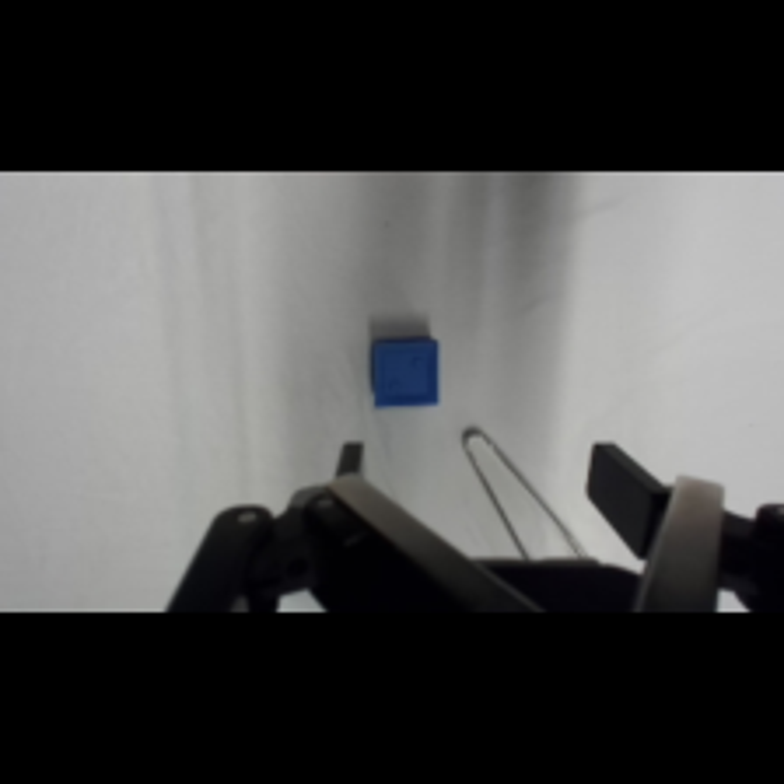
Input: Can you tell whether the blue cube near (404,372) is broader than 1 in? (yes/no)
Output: Yes
